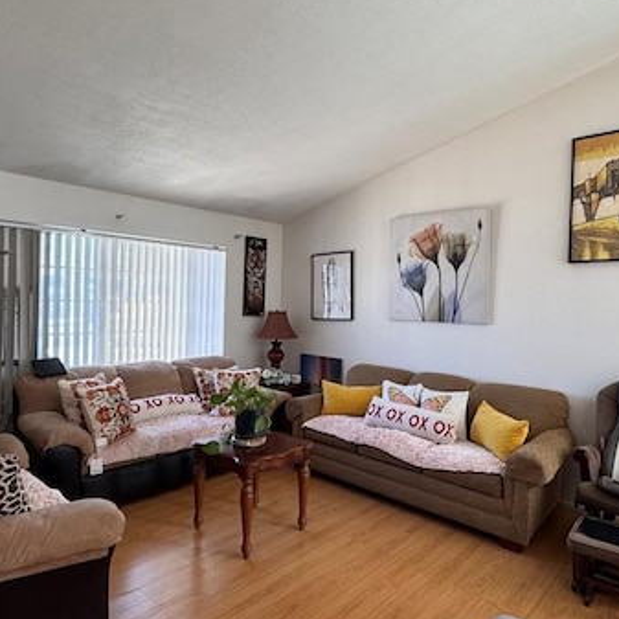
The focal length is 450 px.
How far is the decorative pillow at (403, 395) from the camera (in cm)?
356.6
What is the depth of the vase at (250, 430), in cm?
272.5
